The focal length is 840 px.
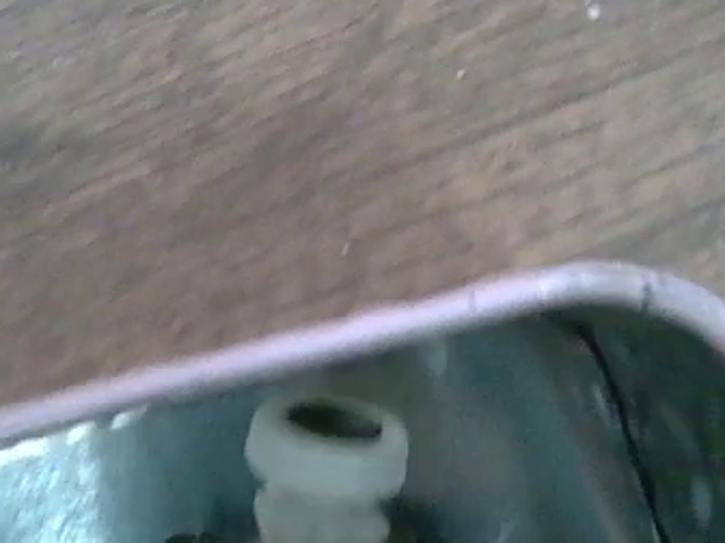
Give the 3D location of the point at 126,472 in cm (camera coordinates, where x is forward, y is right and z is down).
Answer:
(10.5, -3.0, 2.6)

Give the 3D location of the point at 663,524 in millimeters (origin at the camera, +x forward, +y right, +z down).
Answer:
(101, 35, 30)

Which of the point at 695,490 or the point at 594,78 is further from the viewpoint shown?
the point at 594,78

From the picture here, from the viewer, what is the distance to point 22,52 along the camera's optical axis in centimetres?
11.3

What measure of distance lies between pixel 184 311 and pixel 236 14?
4.1cm

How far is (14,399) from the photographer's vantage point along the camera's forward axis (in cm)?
10.9

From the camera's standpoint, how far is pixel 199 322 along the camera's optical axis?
10.9 cm

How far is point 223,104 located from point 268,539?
5.7 cm

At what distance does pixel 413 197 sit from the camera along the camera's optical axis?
111mm

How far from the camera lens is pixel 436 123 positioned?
0.367ft

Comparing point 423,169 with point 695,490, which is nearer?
point 695,490

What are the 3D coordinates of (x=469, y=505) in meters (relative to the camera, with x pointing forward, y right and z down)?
(0.105, 0.013, 0.029)

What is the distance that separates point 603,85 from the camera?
0.112m

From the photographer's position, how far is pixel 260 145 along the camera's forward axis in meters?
0.112

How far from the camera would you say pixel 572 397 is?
0.106 metres

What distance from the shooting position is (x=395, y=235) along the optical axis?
110 millimetres

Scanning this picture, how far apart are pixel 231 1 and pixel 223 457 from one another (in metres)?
0.061

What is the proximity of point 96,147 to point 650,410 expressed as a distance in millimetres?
78

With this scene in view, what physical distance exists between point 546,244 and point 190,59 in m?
0.053

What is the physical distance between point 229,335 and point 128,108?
34 millimetres
